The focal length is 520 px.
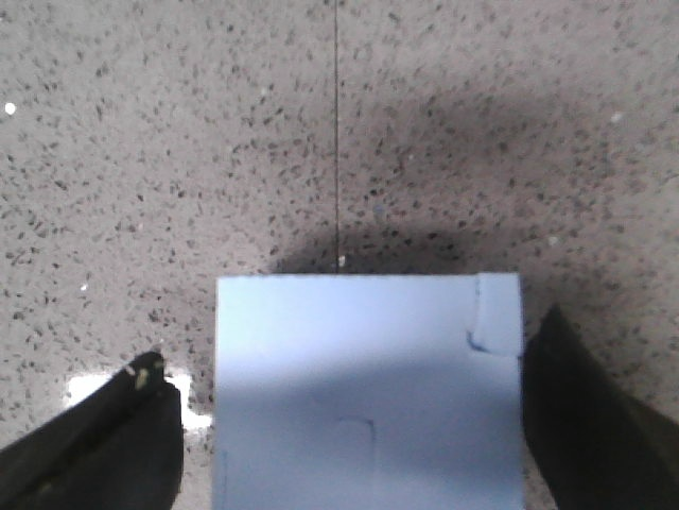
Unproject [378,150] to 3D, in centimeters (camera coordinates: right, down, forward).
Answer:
(1.3, -2.9, 16.5)

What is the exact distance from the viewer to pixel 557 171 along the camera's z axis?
164 millimetres

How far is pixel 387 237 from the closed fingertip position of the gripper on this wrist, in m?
0.059

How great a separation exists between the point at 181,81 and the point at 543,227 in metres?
0.123

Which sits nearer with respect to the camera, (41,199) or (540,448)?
(540,448)

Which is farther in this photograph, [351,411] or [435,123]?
[435,123]

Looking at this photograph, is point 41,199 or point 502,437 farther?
point 41,199

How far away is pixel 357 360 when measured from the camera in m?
0.102

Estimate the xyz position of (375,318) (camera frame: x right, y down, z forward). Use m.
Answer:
(0.008, 0.015, 0.103)

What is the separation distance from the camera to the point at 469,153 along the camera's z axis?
0.541 ft

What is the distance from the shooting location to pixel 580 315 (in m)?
0.160

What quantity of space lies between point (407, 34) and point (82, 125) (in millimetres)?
108

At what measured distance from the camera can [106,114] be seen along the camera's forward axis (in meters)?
0.168

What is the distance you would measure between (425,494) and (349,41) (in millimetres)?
132

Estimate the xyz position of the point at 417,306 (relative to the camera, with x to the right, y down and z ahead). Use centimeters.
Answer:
(1.6, 1.3, 10.3)

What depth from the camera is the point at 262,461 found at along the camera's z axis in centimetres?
10.0

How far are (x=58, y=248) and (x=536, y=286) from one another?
14.8cm

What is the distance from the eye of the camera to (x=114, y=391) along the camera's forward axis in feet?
0.309

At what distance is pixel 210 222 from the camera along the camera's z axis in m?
0.164

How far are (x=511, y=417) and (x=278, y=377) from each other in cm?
4.5

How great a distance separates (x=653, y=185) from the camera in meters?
0.163

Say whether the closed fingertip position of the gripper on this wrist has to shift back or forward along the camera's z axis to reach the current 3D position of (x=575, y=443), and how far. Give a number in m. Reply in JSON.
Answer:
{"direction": "back", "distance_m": 0.024}

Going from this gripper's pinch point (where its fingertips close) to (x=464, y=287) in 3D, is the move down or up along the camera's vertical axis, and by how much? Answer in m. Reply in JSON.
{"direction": "up", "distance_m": 0.023}

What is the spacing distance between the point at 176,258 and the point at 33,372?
0.055 m

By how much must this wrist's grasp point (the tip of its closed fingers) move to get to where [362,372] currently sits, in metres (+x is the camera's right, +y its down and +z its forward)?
(0.002, -0.007, -0.015)
